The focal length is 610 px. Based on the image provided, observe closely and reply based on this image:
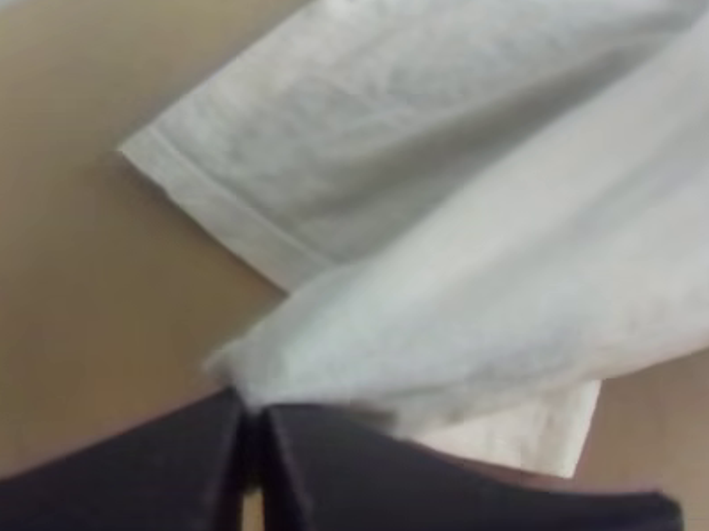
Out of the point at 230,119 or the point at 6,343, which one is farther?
the point at 230,119

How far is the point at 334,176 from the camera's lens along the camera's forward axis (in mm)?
284

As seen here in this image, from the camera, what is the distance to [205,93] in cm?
32.2

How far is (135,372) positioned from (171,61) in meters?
0.20

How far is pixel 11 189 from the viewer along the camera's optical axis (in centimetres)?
32.3

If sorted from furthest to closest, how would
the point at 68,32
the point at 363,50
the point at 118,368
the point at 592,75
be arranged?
the point at 68,32, the point at 363,50, the point at 592,75, the point at 118,368

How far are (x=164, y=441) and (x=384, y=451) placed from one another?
2.7 cm

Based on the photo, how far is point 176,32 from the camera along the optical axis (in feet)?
1.20

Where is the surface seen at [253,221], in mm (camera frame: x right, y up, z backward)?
(-47, 21, -280)

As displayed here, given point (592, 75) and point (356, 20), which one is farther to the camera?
point (356, 20)

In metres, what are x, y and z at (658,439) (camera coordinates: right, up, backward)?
(0.116, -0.065, -0.205)

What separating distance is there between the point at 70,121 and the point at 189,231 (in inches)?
5.23

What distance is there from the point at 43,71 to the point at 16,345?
214 mm

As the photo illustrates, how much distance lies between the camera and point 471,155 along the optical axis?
0.28m

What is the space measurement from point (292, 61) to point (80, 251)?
154mm

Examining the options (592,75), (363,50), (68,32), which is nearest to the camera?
(592,75)

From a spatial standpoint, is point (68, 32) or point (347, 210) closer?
point (347, 210)

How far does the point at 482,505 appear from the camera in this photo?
0.05m

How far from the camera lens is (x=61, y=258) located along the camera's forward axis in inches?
11.42

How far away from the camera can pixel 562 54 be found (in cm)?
29.7

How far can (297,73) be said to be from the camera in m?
0.32

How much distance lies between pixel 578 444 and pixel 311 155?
0.584 ft

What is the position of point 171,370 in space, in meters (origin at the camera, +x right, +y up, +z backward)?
(-0.077, -0.045, -0.250)
